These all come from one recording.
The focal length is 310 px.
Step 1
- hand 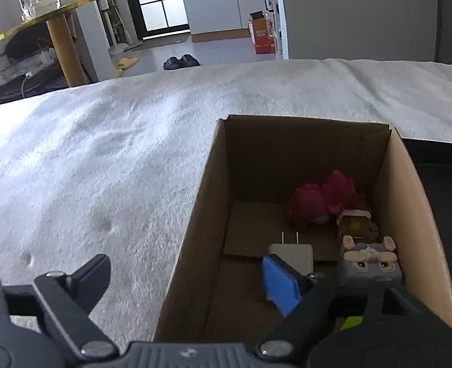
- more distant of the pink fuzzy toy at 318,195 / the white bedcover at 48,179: The white bedcover
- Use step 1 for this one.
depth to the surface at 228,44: 238 cm
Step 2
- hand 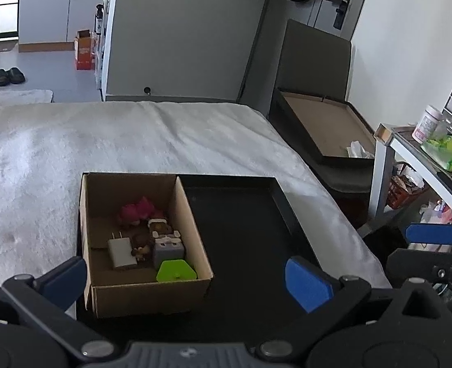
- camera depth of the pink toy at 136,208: 46 cm
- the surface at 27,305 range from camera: 6 cm
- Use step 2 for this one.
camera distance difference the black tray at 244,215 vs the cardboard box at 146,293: 27 cm
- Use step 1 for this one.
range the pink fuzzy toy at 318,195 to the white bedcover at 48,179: 38 cm
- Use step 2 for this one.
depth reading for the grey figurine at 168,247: 42 cm
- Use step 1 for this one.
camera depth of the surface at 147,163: 39 cm
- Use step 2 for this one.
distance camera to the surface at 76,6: 211 cm
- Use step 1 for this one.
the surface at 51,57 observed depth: 126 cm
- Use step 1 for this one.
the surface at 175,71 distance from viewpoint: 69 cm
